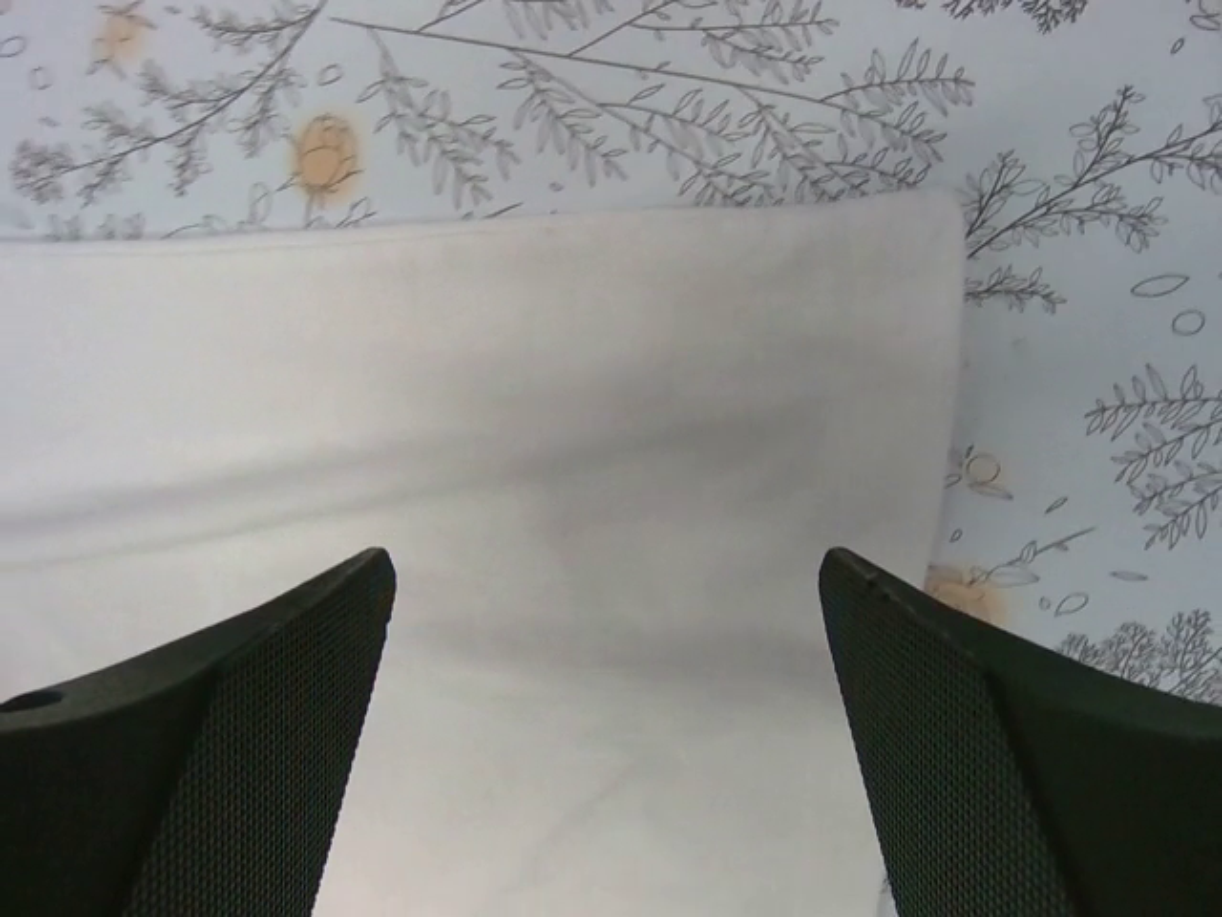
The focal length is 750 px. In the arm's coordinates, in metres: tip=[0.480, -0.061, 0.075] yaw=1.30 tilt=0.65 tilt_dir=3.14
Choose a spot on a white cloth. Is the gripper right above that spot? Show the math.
White cloth: pixel (608, 430)
Where the gripper would land: (651, 481)
Error right in the picture ≈ -0.012 m
Error up in the picture ≈ 0.013 m
Picture right, in the arm's axes = (cos(yaw), sin(yaw)) = (cos(1.30), sin(1.30)) = (0.267, 0.964)
Picture up, in the arm's axes = (-sin(yaw), cos(yaw)) = (-0.964, 0.267)
Move = error right × picture right + error up × picture up = -0.012 × (0.267, 0.964) + 0.013 × (-0.964, 0.267) = (-0.016, -0.008) m
Target = tip + move = (0.480, -0.061) + (-0.016, -0.008) = (0.464, -0.069) m
Length of the move = √((-0.016)² + (-0.008)²) = 0.018 m
Lined up (within 0.02 m)? 0.018 < 0.02, so yes
